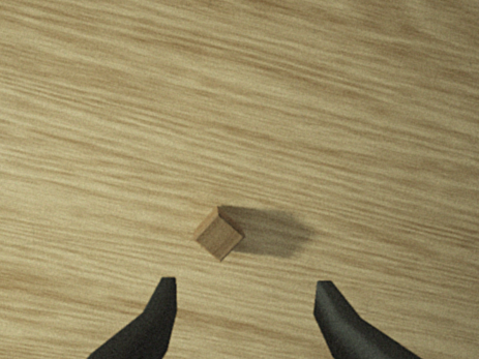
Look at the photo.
**Question:** what is distance of the cube to the camera
Round it. Say it as you would aloud.
**Answer:** twenty centimetres

**Question:** what is distance of pixel 433,51 to the camera
Round it. Say it as you would aloud.
**Answer:** twenty centimetres

**Question:** Please say if the cube is on the left or right of the tool.
**Answer:** left

**Question:** Does pixel 433,51 lie on the left-hand or right-hand side of the gripper?
**Answer:** right

